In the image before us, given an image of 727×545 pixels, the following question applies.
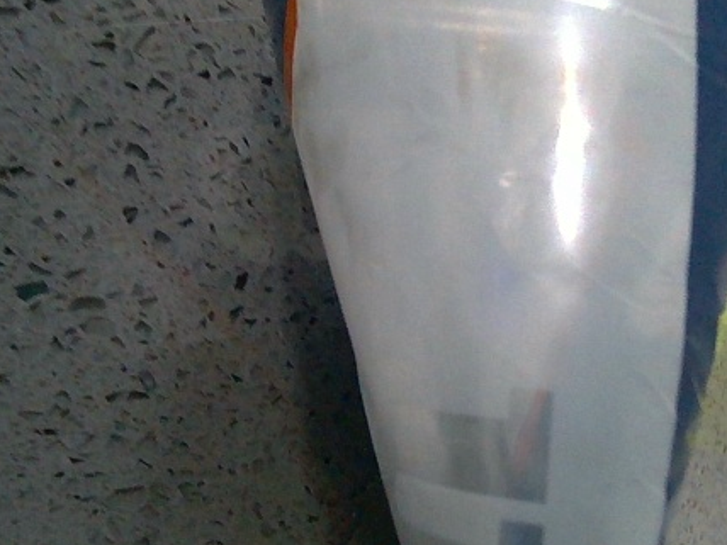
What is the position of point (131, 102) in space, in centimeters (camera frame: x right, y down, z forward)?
(-3.6, -2.6, 10.6)

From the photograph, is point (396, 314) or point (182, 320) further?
point (182, 320)

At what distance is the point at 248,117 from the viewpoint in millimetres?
118

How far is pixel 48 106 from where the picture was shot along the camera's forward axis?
0.10m

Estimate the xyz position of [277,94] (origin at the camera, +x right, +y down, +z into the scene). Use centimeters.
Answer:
(-1.5, -3.2, 12.1)

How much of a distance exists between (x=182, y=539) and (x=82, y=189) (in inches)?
2.32

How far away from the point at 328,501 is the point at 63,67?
0.289ft

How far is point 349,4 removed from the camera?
0.216ft

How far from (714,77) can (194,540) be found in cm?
10.3

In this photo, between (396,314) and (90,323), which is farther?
(90,323)

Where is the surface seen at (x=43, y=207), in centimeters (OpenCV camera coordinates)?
(-4.6, -0.9, 9.9)

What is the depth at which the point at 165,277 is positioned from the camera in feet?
0.36

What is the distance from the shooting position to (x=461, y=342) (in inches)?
2.32

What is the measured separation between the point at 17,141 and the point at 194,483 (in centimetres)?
6.0

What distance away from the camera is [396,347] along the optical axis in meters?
0.06

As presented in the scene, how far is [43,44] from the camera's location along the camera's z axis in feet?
0.32

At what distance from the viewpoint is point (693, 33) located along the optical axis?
5.9cm

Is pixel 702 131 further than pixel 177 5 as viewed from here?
No

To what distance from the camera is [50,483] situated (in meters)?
0.10

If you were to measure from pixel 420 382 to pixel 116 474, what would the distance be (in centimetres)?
6.6
